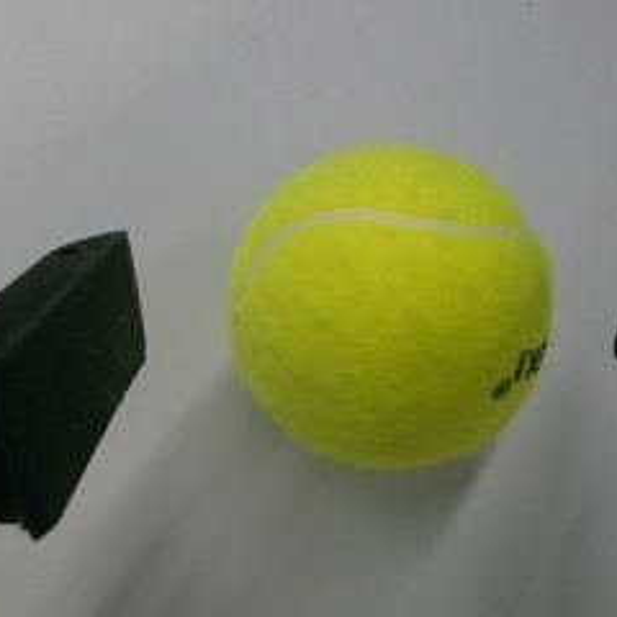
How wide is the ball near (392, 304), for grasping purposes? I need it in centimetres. 5.8 centimetres
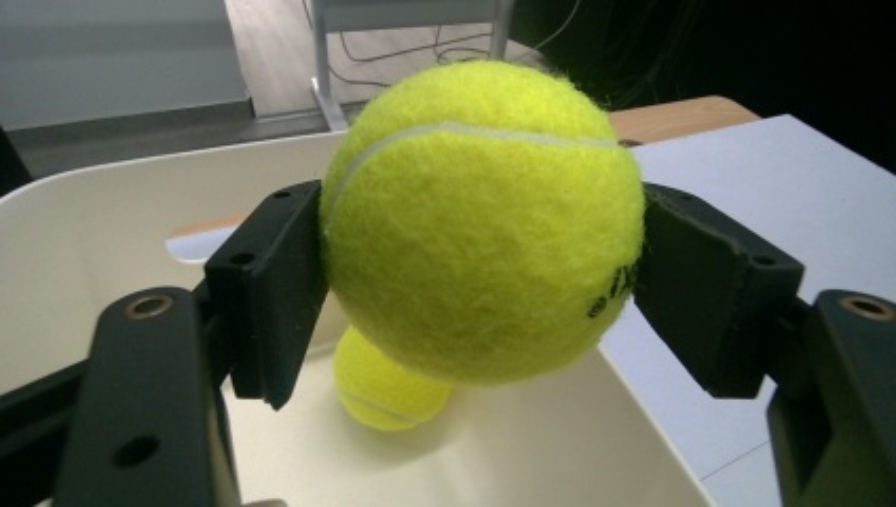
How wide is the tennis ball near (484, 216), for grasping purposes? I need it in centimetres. 6.7 centimetres
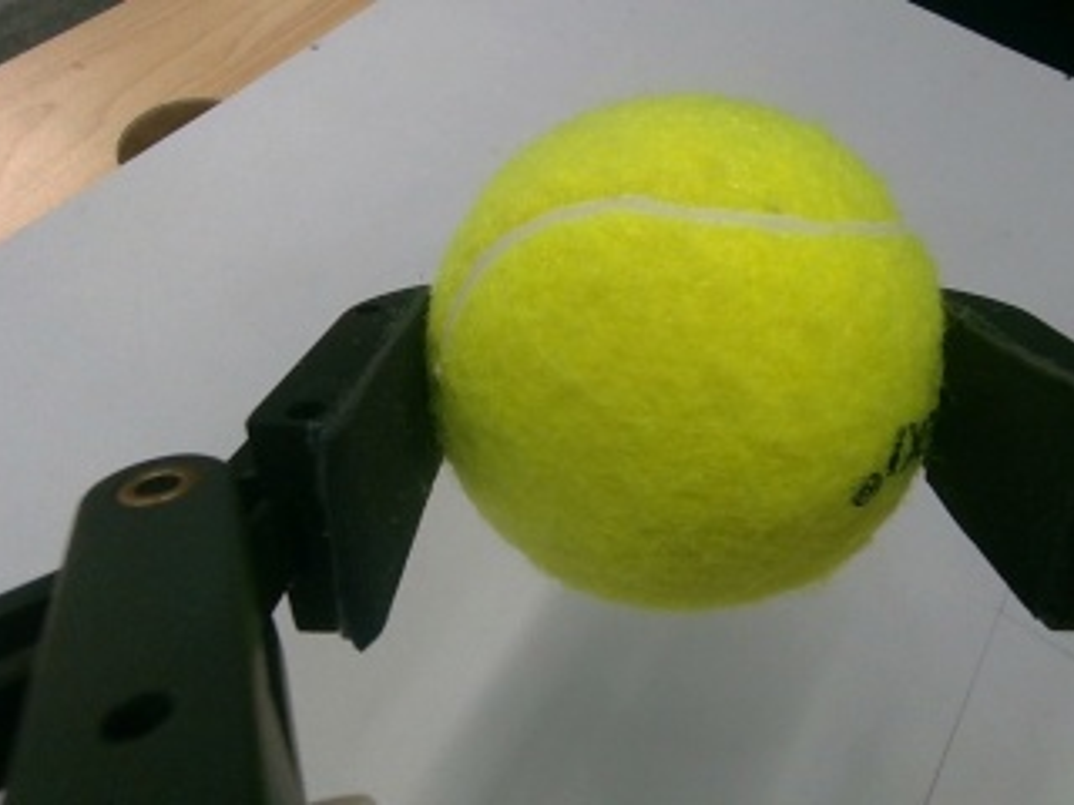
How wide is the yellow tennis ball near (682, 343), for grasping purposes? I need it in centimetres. 6.7 centimetres
